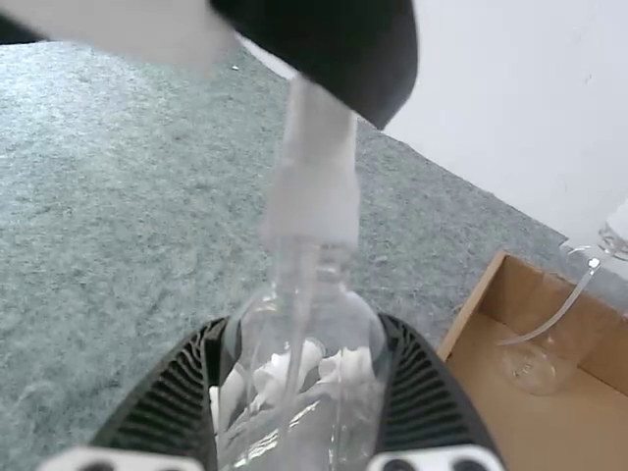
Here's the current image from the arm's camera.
Between the spot at column 531, row 150 and the spot at column 407, row 410, the one that comes first in depth is the spot at column 407, row 410.
The distance between the camera and the spot at column 512, row 192 comes out to 44.7 cm.
Looking through the camera, the spot at column 159, row 395 is about 9.0 cm away.
From the camera's viewpoint, the closer of the spot at column 177, row 358 and the spot at column 543, row 166 is the spot at column 177, row 358.
